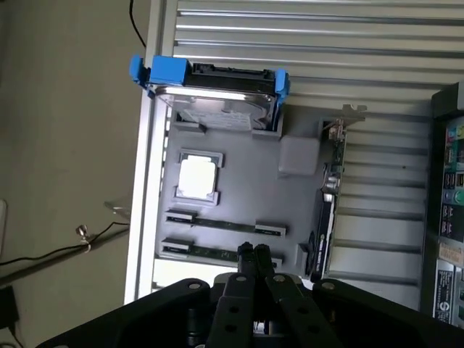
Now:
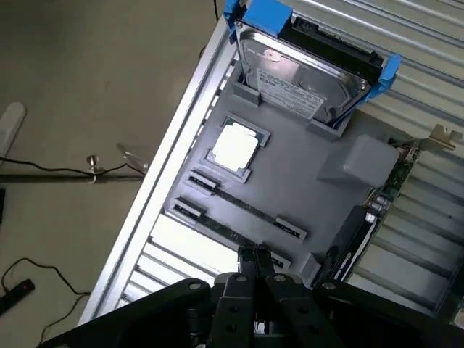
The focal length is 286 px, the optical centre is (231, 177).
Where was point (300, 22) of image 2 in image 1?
[197, 66]
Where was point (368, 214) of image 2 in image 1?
[326, 195]
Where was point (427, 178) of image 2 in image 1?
[371, 141]
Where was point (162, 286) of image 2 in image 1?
hidden
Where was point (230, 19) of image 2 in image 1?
[141, 83]
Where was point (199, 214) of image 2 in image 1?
[187, 248]
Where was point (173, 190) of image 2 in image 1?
[158, 234]
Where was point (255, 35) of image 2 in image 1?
[166, 89]
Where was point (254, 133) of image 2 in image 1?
[209, 159]
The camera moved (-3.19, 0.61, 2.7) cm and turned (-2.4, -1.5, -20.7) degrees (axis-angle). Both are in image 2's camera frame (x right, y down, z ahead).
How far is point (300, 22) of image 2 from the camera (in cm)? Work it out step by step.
Match in image 1: (197, 66)
Lens distortion: small
Without the rotation = (197, 66) rotated by (2.4, 1.5, 20.7) degrees = (248, 49)
Disparity in x = 248 - 300 = -52 px
Pixels from centre = 248 - 231 = 17 px
Depth = (focal length * move right - pixels from centre * move ahead) / disparity = (286 * (-3.19) - 17 * 2.7) / (-52) = (-912.34 - 45.9) / (-52) = -958.24 / (-52) = 18.4 cm
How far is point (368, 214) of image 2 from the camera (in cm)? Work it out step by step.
Match in image 1: (326, 195)
Lens distortion: small
Without the rotation = (326, 195) rotated by (2.4, 1.5, 20.7) degrees = (323, 217)
Disparity in x = 323 - 368 = -45 px
Pixels from centre = 323 - 231 = 92 px
Depth = (focal length * move right - pixels from centre * move ahead) / disparity = (286 * (-3.19) - 92 * 2.7) / (-45) = (-912.34 - 248.4) / (-45) = -1160.74 / (-45) = 25.8 cm
